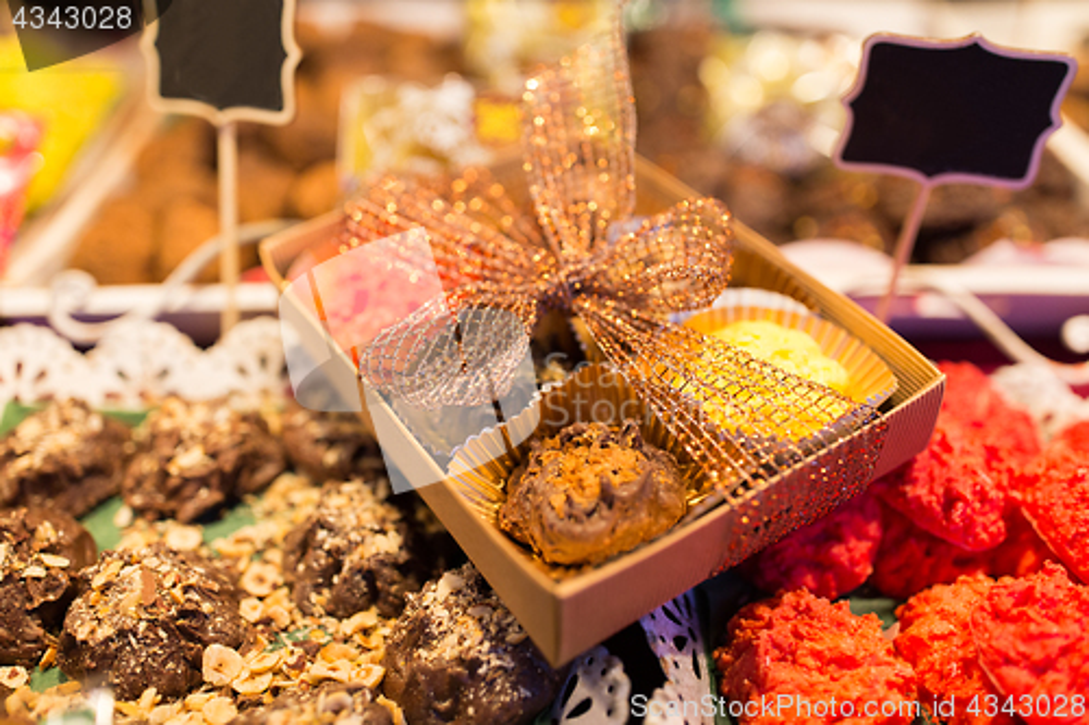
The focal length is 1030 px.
Roughly how far is the glittery ribbon located at (593, 286) from the wooden tag stick located at (229, 223) in the actual scene (mm)? Roughly is fine. Say it as you would aloud.

One hundred twenty-three millimetres.

Roughly how far is the spot at (72, 260) from the black chalkboard price tag located at (950, 116) in the actual scene (mm)? Roughly is fine. Say it as you would aloud.

Three hundred thirteen millimetres.

Roughly how far is the spot at (1035, 288) from the paper baking cup located at (549, 421) in the actual scene (mm)? Roughly is fine. Say it as you would aloud.

One hundred ninety-nine millimetres.

Roughly how far is the spot at (604, 445) from the cardboard gift box located at (693, 538) in the actual scene (mm)? Roughly is fine. Say it as you would aloud.

Thirty-two millimetres.

Please determine whether the cardboard gift box is closer to the camera than the glittery ribbon. Answer yes or no.

Yes.

How much distance separates the camera from the wooden tag stick located at (229, 223) (mm)? Roughly is fine. Say it as you would aloud.

Three hundred eleven millimetres.

Work out how far the black chalkboard price tag located at (950, 116) is from the camera's viewpoint. Answer in mm. Roughly is fine. Say it as you would aloud.

Two hundred seventy millimetres.

depth from camera for the paper baking cup located at (549, 421)
Answer in mm. Roughly is fine. Say it as you would aloud.

Two hundred fifty-one millimetres.

